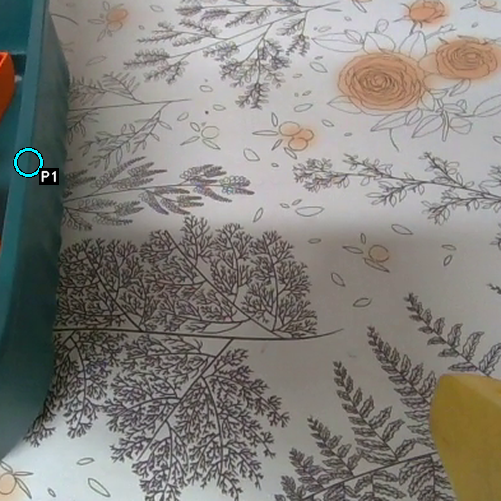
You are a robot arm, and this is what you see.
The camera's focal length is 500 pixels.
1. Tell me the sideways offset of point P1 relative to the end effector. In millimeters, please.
left 48 mm
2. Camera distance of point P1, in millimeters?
157 mm
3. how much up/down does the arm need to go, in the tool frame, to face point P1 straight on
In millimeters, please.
up 19 mm
